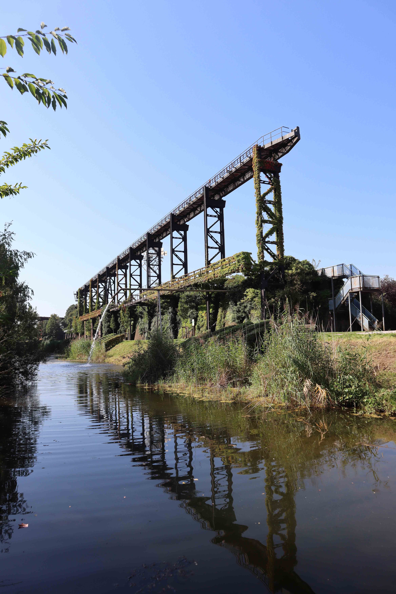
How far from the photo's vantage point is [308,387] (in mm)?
8469

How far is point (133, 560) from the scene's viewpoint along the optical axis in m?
2.86

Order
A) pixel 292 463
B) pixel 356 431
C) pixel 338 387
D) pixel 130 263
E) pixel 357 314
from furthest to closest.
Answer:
pixel 130 263
pixel 357 314
pixel 338 387
pixel 356 431
pixel 292 463

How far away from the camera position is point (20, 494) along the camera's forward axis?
4.19 metres

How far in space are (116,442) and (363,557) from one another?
447 centimetres

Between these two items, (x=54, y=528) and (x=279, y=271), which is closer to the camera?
(x=54, y=528)

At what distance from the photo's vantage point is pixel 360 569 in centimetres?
274

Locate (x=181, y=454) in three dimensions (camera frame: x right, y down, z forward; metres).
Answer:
(-0.25, 2.40, 5.60)

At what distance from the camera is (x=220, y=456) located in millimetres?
5410

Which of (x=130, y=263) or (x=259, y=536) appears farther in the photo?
(x=130, y=263)

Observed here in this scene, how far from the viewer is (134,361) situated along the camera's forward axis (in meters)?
17.1

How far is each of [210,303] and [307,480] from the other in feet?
84.3

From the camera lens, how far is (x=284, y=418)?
7793mm

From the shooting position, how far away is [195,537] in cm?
319

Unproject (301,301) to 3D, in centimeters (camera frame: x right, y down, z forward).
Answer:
(723, 29, 2564)

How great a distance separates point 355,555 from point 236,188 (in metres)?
30.2

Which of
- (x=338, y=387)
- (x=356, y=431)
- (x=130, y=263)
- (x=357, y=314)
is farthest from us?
(x=130, y=263)

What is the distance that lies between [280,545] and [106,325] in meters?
52.3

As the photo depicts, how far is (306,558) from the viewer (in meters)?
2.86

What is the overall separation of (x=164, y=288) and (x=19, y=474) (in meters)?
31.5

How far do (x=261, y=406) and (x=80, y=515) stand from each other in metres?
5.95

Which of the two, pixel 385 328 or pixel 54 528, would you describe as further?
pixel 385 328

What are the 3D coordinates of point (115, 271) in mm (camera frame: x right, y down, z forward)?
(-13730, -4271, 60844)
